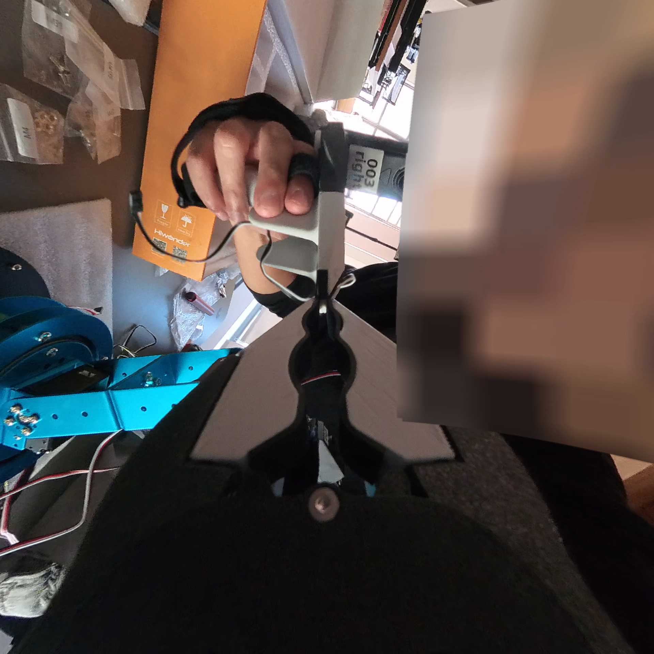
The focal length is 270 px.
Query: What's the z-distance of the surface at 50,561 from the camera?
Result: about 35.5 centimetres
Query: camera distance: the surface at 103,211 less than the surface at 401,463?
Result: no
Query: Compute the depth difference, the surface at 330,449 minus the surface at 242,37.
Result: about -5.3 centimetres
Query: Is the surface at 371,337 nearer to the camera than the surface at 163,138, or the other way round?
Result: the surface at 371,337
